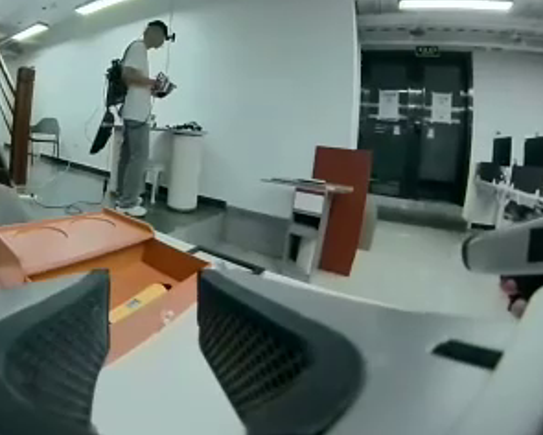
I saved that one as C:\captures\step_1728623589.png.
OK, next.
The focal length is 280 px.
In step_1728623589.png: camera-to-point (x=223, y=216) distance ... 2.78 m
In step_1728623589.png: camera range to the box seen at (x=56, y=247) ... 0.32 m
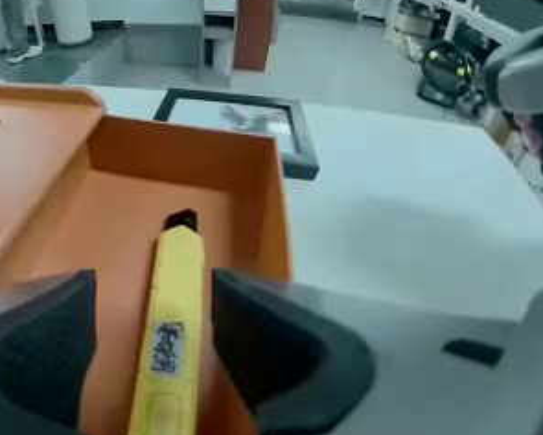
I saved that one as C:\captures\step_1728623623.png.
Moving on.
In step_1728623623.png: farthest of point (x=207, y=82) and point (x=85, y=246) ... point (x=207, y=82)
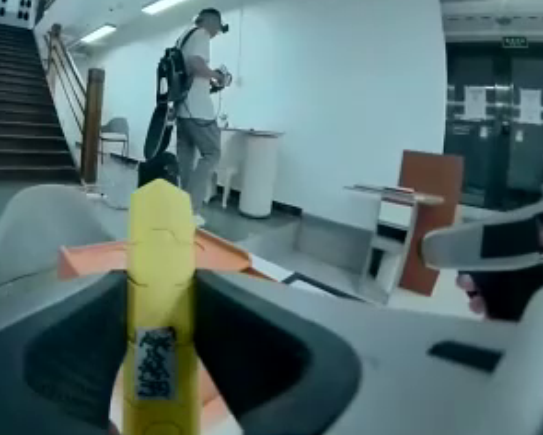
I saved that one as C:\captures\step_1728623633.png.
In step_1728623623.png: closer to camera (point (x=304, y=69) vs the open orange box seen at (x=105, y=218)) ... the open orange box seen at (x=105, y=218)
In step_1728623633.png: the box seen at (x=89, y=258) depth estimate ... 0.32 m
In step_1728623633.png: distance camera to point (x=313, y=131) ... 2.57 m
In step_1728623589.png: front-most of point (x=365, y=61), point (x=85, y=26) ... point (x=85, y=26)
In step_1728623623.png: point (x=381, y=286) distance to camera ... 0.20 m
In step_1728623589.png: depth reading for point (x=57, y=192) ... 2.23 m
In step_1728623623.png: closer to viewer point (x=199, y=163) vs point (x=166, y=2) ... point (x=199, y=163)
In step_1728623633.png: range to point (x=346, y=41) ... 2.24 m
